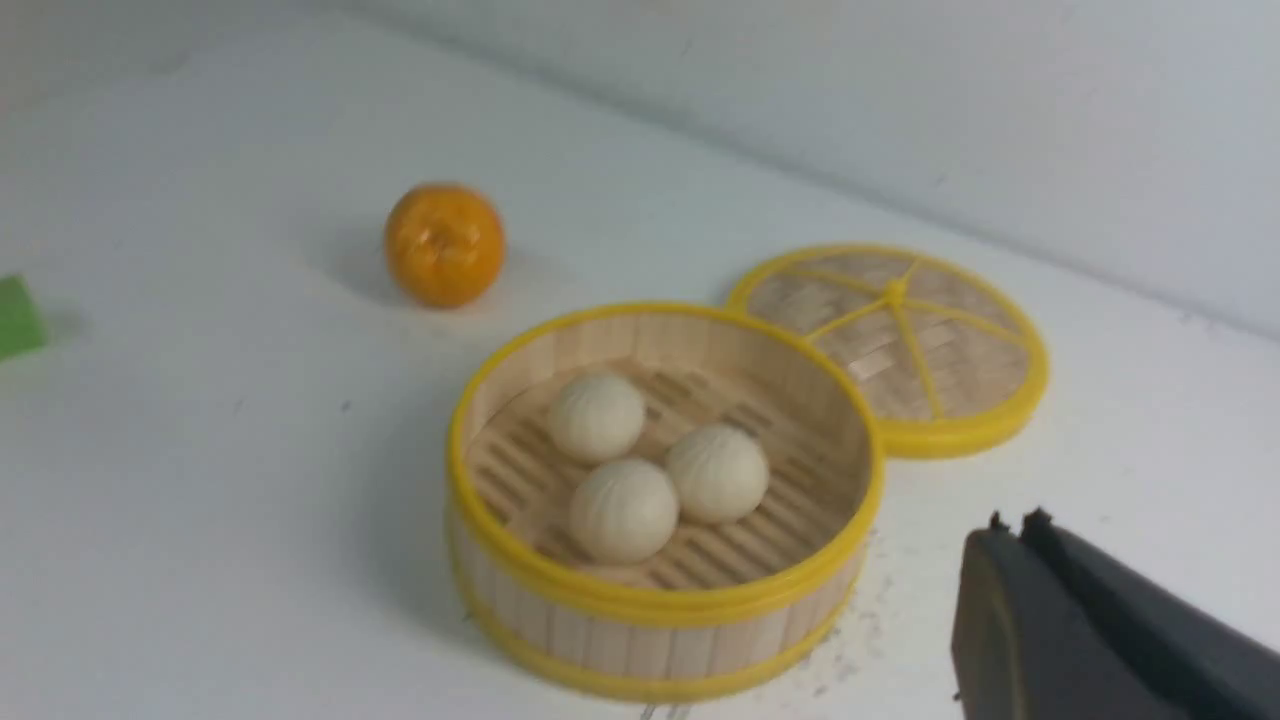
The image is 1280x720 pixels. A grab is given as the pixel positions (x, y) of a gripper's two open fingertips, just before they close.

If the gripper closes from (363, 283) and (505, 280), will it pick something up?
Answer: No

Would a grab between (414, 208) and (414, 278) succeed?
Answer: Yes

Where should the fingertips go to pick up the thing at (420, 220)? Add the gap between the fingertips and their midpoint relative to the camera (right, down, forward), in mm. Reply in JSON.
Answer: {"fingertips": [[376, 235], [510, 234]], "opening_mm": 89, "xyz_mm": [-146, -96, 615]}

